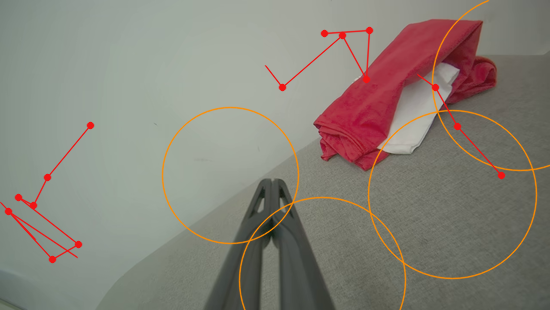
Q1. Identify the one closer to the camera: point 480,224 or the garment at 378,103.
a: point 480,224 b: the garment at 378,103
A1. a: point 480,224

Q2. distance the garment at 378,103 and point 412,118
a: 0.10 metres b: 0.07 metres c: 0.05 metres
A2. c: 0.05 metres

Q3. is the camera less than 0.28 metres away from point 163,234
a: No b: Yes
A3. a: No

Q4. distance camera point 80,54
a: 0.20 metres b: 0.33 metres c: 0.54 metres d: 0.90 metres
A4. b: 0.33 metres

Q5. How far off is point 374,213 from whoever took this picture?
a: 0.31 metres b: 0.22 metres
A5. b: 0.22 metres

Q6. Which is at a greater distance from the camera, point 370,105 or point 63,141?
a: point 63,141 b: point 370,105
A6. a: point 63,141

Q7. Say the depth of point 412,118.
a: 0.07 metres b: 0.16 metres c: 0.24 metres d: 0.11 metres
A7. c: 0.24 metres

